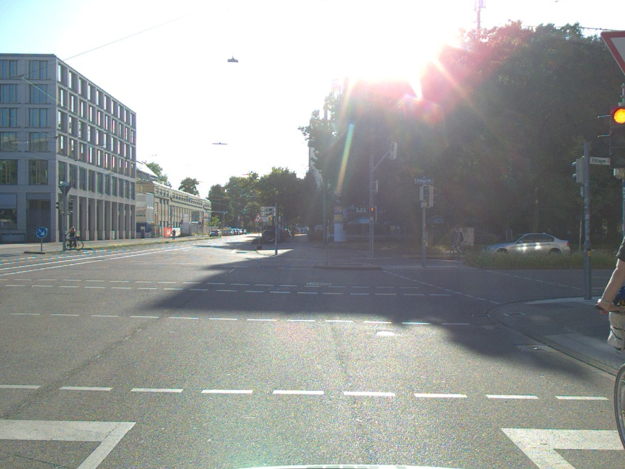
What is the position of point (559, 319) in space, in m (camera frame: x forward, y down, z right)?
(11.19, 1.45, 4.41)

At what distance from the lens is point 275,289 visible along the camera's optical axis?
17.0m

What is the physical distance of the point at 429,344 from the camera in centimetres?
917

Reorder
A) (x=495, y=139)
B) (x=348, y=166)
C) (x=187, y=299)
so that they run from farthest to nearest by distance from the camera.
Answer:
(x=348, y=166) → (x=495, y=139) → (x=187, y=299)

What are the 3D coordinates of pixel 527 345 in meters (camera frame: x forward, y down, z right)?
(9.35, 1.58, 3.21)

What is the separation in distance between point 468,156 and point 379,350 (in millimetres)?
34921

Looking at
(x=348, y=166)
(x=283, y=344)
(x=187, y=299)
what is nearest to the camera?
(x=283, y=344)

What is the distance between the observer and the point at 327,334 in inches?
385

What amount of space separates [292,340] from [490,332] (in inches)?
132

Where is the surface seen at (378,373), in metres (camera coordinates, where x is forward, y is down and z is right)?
(7.21, 1.51, 0.75)

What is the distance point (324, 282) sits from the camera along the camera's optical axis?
19158 mm

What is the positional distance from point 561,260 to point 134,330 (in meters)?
19.4

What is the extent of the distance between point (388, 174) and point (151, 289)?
30.4 m

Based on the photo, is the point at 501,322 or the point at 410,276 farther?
the point at 410,276

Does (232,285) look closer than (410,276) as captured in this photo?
Yes

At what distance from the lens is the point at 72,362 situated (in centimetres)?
747

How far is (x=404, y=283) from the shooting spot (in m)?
18.9

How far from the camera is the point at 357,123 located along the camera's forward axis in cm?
4667

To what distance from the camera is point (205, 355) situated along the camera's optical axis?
804 cm

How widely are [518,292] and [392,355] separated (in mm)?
9541

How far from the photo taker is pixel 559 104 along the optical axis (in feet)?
143

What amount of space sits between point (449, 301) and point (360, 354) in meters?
7.02

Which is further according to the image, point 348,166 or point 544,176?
point 348,166
